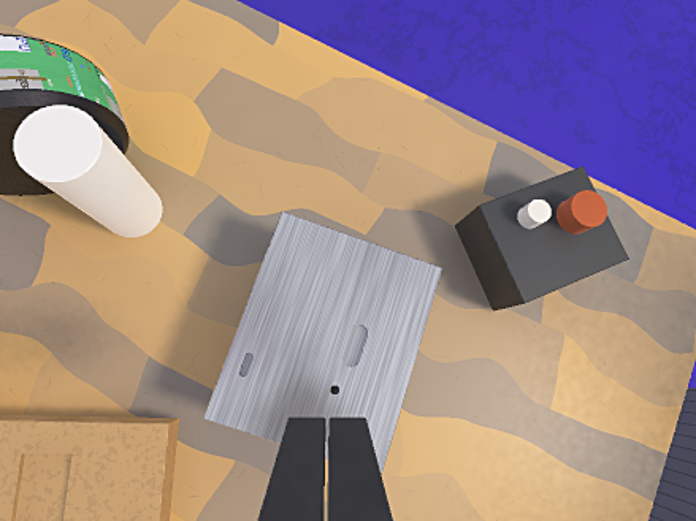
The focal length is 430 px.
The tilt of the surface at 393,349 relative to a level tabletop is 0°.
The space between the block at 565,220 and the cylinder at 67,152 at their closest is 18 cm.
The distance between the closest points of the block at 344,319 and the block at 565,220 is 4 cm.
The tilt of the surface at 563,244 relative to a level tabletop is 0°.
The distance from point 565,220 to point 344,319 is 13 cm.
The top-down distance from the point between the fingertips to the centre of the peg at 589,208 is 18 cm.
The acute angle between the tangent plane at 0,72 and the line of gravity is 73°.
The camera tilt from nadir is 15°.
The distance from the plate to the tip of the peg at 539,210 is 1 cm.
